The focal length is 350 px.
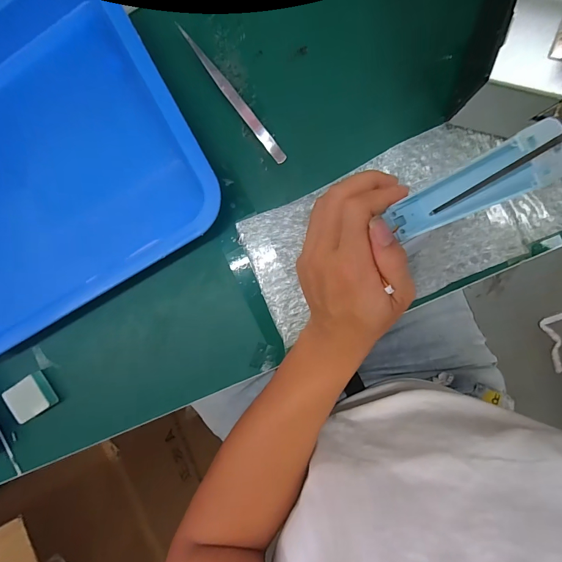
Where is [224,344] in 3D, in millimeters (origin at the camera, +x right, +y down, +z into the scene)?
(-54, 61, 332)

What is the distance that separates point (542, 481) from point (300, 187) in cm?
28.0

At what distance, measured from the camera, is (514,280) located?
979 millimetres

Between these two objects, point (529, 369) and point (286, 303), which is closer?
point (286, 303)

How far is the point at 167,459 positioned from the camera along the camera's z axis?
2.772ft

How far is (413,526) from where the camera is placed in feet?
0.753

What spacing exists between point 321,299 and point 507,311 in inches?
38.82

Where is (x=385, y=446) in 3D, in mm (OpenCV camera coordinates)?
(93, 147, 307)

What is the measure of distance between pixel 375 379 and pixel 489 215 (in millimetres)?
236

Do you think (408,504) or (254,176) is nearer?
(408,504)

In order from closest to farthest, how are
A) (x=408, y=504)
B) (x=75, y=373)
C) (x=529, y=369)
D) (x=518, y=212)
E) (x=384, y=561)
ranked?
(x=384, y=561) → (x=408, y=504) → (x=518, y=212) → (x=75, y=373) → (x=529, y=369)

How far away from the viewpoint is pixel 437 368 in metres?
0.437

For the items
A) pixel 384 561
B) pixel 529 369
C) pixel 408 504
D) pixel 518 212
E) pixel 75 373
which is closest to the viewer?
pixel 384 561

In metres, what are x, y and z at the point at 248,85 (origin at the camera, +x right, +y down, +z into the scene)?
(-0.029, -0.172, 0.304)

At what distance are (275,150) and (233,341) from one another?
17.9cm

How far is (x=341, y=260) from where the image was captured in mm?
225

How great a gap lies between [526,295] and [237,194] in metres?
0.989

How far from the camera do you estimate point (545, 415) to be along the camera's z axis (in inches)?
39.40

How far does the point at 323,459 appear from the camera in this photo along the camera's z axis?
0.996ft

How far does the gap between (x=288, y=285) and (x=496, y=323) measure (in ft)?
3.158

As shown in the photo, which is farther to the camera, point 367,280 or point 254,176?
point 254,176

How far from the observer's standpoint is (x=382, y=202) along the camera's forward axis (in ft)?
0.719

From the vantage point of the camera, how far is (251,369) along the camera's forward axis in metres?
0.326
